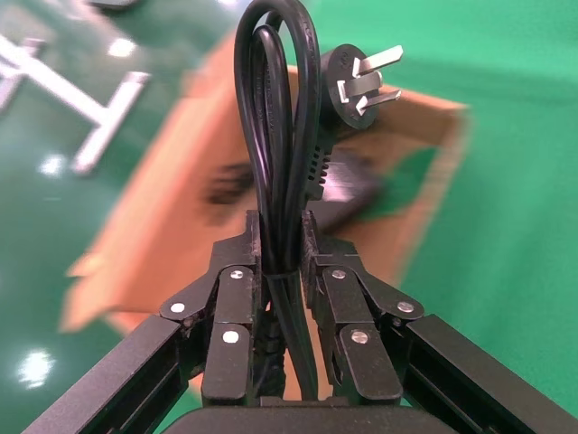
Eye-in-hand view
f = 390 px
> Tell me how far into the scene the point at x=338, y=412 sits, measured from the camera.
about 7.2 centimetres
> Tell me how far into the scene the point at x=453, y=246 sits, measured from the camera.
about 29.6 centimetres
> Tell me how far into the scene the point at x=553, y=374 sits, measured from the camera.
about 25.5 centimetres
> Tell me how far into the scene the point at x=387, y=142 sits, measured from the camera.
about 33.2 centimetres
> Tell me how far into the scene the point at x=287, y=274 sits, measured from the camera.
about 15.7 centimetres
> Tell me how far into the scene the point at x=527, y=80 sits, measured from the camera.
about 31.4 centimetres
